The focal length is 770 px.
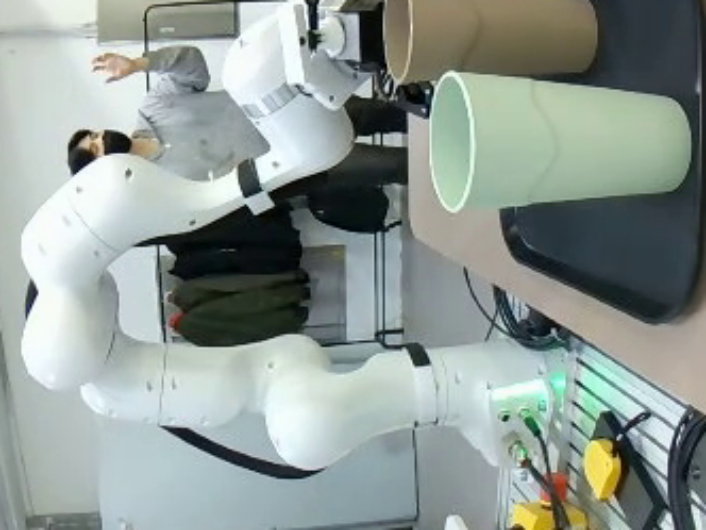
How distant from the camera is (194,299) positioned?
13.502ft

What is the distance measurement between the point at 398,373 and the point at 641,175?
1.933 feet

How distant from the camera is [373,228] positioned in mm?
4348

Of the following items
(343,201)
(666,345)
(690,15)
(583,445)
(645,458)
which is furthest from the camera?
(343,201)

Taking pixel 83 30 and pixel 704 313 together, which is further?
pixel 83 30

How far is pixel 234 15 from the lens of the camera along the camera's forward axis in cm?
438.3

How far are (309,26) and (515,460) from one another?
2.072 ft

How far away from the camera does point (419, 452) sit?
4.547 meters

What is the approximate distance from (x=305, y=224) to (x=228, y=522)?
1885 mm

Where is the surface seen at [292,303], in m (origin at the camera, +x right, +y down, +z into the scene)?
(-0.337, 0.211, 4.292)

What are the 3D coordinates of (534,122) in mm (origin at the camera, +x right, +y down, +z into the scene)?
(106, -85, 441)

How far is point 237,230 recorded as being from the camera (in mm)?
4147

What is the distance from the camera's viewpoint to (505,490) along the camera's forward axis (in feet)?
3.662

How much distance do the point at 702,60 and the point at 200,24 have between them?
4.308 meters

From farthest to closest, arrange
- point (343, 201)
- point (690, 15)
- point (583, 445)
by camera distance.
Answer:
point (343, 201) → point (583, 445) → point (690, 15)

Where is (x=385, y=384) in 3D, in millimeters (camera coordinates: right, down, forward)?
(44, 155, 1003)

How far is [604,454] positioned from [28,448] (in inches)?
186.37

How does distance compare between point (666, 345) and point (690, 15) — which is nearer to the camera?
point (690, 15)

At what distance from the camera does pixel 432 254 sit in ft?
13.476

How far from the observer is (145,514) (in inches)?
176.15

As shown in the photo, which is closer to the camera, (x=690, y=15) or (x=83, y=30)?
(x=690, y=15)

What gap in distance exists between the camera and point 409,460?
179.19 inches

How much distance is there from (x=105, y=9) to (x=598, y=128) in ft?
14.783
